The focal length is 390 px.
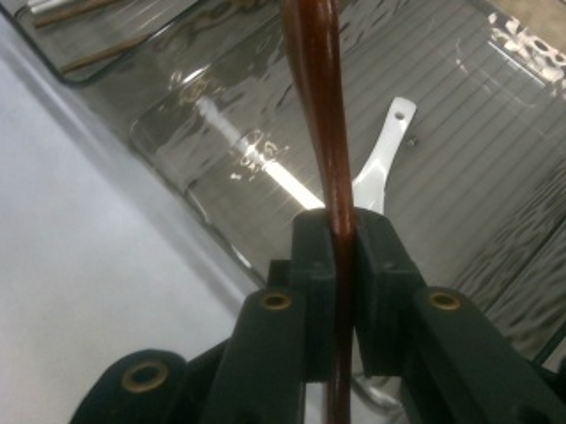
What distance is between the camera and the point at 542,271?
140mm

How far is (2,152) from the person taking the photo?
0.811 feet

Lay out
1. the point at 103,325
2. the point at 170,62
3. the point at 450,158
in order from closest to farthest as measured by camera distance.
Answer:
1. the point at 170,62
2. the point at 103,325
3. the point at 450,158

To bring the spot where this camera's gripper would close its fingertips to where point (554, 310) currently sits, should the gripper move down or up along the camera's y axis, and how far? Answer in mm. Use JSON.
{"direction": "down", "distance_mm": 30}

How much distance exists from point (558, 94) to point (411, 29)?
0.355 ft

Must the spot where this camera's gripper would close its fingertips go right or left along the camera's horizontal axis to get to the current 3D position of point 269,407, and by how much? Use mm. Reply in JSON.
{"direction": "left", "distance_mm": 17}

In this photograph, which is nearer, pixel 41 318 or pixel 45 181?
pixel 41 318

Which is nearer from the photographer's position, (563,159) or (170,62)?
(170,62)

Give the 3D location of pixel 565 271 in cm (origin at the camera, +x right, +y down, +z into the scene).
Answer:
(10.8, 2.3, 14.0)

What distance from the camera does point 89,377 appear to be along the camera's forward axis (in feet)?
0.682

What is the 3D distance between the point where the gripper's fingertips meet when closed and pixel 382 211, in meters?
0.120

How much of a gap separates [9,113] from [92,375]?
0.174m

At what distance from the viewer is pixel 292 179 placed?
0.771 ft

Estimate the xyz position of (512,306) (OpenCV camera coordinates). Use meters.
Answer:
(0.085, 0.035, 0.137)

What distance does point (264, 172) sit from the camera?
0.776 feet

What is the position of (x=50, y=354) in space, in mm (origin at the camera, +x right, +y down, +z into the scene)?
(-124, 76, 212)

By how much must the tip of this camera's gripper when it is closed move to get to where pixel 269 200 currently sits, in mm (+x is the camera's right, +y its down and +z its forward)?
(-23, -13, 120)

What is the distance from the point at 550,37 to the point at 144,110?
26.9 centimetres

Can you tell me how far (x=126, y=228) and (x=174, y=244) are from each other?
30mm

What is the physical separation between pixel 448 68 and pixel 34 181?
0.904ft

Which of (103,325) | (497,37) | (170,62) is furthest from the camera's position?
(497,37)

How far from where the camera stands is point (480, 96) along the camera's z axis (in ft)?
0.814

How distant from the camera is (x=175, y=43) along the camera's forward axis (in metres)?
0.183

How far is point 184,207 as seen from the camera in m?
0.233

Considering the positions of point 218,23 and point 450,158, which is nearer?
point 218,23

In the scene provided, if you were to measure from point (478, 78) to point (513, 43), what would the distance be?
4.1 centimetres

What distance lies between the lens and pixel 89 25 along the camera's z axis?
27.1 centimetres
